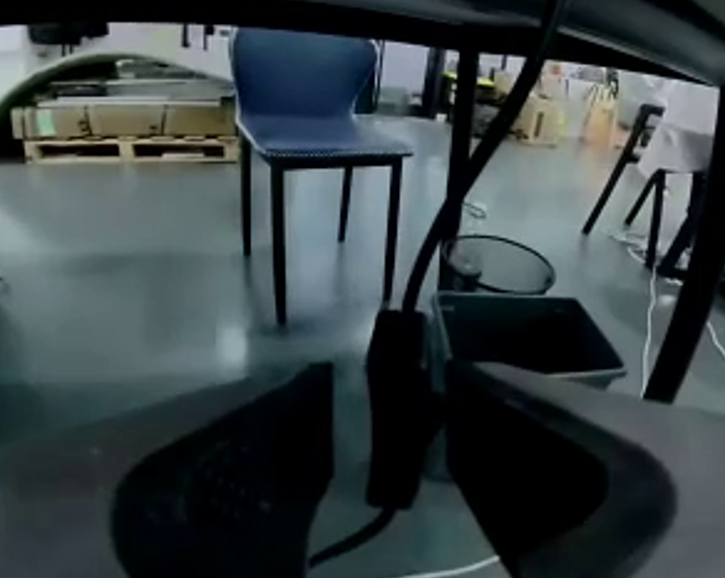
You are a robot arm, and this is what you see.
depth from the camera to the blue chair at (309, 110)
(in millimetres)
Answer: 1010 mm
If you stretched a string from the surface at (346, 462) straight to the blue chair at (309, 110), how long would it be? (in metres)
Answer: 0.902 m
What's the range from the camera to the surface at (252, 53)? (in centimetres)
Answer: 84.0 cm
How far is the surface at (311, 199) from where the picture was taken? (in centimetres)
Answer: 157.2 cm
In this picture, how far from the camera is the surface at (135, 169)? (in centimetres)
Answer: 166.7 cm
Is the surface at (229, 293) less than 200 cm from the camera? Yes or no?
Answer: Yes
